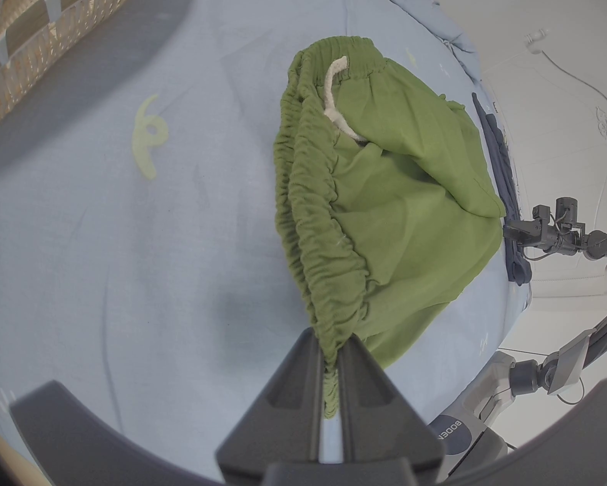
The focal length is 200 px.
Prompt: How far back from the lens is the spot at pixel column 482, row 288? I need it in centimetres. Roughly is fine. Format: JSON
Response: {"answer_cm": 26}

Prompt: Quick one: depth of the spot at pixel column 226, row 283? I need it in centimetres. Roughly is fine. Format: JSON
Response: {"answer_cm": 11}

Prompt: How far off is the spot at pixel column 276, row 244 from whoever took this picture? I need it in centimetres. Roughly is fine. Format: JSON
Response: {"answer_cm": 12}

Prompt: please estimate depth for the spot at pixel column 193, row 241
I need it in centimetres. Roughly is fine. Format: JSON
Response: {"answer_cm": 10}

Prompt: Is the spot at pixel column 351, row 72 less than 21 cm out from the lens? Format: JSON
Response: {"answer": true}

Prompt: How far does the spot at pixel column 351, row 72 sit from the spot at pixel column 226, row 283? I need it in centimetres. Roughly is fine. Format: JSON
Response: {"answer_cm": 16}

Prompt: Find the real distance, not the image one, between the spot at pixel column 482, row 288 and the spot at pixel column 193, row 241. I need it in centimetres. Roughly is fine. Format: JSON
Response: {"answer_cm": 40}

Prompt: For this image, determine the depth of the spot at pixel column 209, row 160. I need it in centimetres. Roughly is fine. Format: JSON
Response: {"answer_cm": 11}

